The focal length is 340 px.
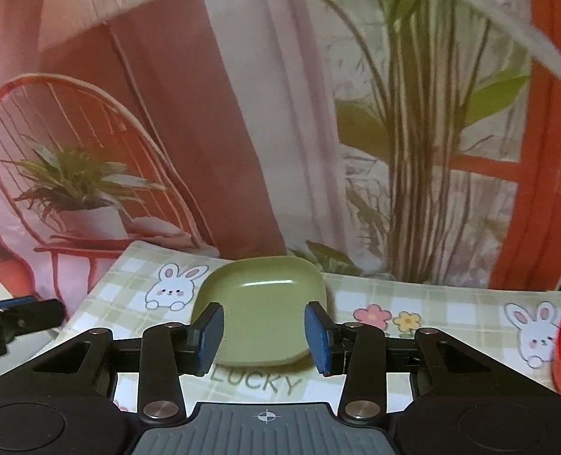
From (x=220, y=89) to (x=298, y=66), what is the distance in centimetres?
8.2

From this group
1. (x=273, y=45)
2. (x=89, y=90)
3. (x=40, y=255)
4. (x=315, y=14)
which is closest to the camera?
(x=315, y=14)

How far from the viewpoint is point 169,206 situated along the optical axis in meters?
0.47

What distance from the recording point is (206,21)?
0.26 meters

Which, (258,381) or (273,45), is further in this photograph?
(258,381)

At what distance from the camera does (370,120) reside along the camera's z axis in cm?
30.5

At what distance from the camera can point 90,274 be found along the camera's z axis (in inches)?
24.67

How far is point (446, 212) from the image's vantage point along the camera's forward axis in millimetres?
348

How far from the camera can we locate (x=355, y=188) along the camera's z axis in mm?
363

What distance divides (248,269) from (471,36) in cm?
34.9

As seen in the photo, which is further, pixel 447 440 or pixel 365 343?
pixel 365 343

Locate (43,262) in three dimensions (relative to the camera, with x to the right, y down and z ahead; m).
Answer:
(-0.546, 0.082, 0.653)

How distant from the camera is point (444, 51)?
235 millimetres

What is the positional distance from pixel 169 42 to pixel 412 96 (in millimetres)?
230

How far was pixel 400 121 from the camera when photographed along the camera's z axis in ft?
0.97

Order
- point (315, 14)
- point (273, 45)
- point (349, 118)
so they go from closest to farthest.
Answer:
point (315, 14) < point (273, 45) < point (349, 118)

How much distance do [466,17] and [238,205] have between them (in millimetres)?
339

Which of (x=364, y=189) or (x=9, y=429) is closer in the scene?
(x=9, y=429)

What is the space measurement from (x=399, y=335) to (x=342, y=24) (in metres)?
0.30

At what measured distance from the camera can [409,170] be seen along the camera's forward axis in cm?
32.6

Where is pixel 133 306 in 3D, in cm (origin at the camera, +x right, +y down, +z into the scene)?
(-19.8, 10.7, 42.5)

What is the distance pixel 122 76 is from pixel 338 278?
35.0cm

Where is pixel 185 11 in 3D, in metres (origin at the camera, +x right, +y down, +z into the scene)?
(-0.084, -0.196, 0.257)
